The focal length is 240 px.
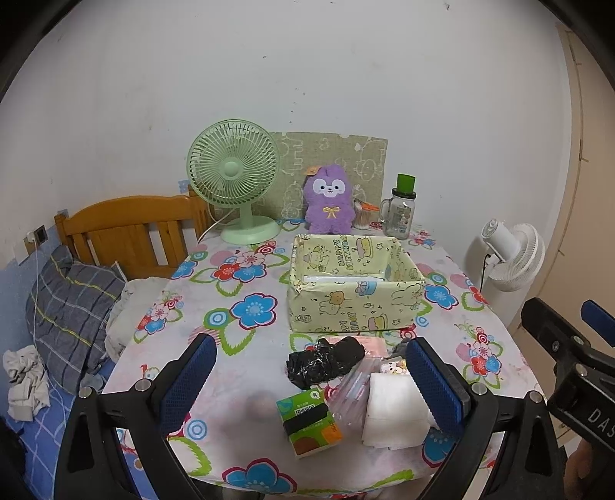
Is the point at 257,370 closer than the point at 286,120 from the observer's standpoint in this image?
Yes

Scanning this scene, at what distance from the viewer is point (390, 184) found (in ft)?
2.33

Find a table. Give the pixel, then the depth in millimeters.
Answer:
(238, 346), 333 millimeters

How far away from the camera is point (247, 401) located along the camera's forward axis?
25.7cm

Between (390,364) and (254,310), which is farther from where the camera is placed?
(254,310)

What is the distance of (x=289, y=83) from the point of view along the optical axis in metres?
0.53

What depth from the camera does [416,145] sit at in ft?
2.09

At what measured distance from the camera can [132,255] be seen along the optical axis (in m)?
0.78

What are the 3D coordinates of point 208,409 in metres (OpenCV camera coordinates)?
(-0.127, 0.177, 0.239)

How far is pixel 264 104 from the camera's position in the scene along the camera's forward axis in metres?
0.57

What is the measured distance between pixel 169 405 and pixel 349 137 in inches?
29.31

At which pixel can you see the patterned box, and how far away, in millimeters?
(355, 284), 305 millimeters

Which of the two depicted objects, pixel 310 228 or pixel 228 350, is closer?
pixel 228 350

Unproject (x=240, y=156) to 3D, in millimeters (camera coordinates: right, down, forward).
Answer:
(-150, -242, 453)

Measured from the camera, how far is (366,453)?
0.20 m

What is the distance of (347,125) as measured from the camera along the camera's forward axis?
2.011ft

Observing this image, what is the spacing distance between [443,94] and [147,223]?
1156 millimetres

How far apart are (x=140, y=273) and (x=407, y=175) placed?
3.497 feet

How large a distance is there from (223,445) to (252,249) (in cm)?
46.3
